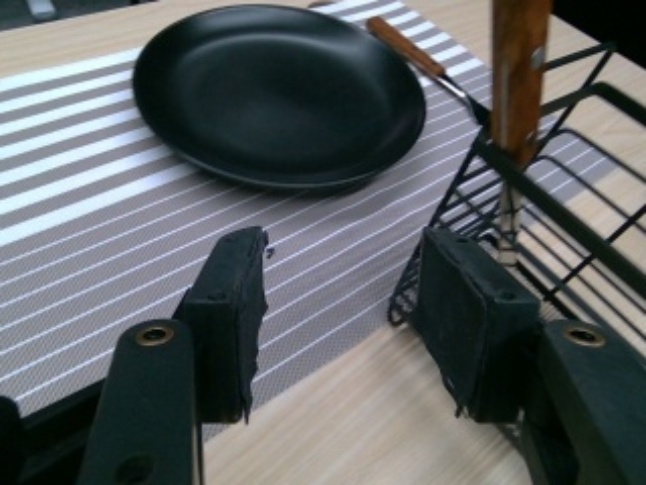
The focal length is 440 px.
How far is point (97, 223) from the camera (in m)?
0.26
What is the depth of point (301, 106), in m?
0.33
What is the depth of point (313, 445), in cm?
20.2
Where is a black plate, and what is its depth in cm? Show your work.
Position in the image: (279, 95)
Endpoints: (136, 97), (422, 97)
Size in pixels = 422 - 136 = 286 px
Real size ≈ 20.5 cm
Distance = focal length · real size / size in pixels = 440 · 20.5 / 286 = 31.5 cm
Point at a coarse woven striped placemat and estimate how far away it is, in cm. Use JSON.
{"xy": [75, 223], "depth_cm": 25.5}
